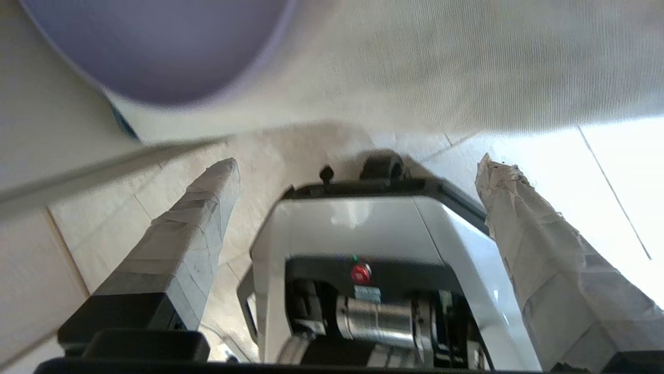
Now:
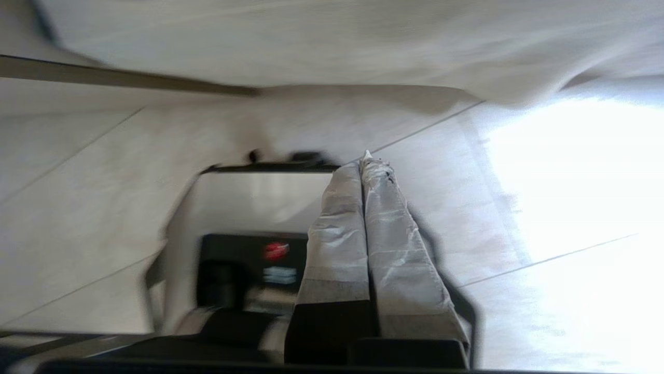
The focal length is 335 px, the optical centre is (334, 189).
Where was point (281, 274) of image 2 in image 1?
[369, 293]
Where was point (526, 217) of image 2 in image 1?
[646, 202]
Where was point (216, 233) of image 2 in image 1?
[299, 257]
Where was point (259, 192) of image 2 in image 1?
[337, 218]
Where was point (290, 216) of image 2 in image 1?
[372, 240]
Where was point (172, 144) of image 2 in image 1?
[242, 154]
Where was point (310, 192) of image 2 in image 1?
[391, 217]
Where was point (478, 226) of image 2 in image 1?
[581, 215]
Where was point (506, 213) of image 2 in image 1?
[617, 199]
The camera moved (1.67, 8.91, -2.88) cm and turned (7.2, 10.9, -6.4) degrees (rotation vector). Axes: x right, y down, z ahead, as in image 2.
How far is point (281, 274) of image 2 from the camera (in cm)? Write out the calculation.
Match in image 1: (369, 293)
Lens distortion: small
Without the rotation = (369, 293) rotated by (-7.2, -10.9, 6.4) degrees = (290, 341)
Shift in y = 341 - 274 = 67 px
Pixels from centre = 341 - 189 = 152 px
Depth = (focal length · move down - pixels from centre · move ahead) / shift = (335 · 8.91 - 152 · (-2.88)) / 67 = (2984.85 - (-437.76)) / 67 = 3422.61 / 67 = 51.1 cm
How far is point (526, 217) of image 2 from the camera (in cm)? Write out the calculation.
Match in image 1: (646, 202)
Lens distortion: small
Without the rotation = (646, 202) rotated by (-7.2, -10.9, 6.4) degrees = (543, 267)
Shift in y = 267 - 217 = 50 px
Pixels from centre = 267 - 189 = 78 px
Depth = (focal length · move down - pixels from centre · move ahead) / shift = (335 · 8.91 - 78 · (-2.88)) / 50 = (2984.85 - (-224.64)) / 50 = 3209.49 / 50 = 64.2 cm
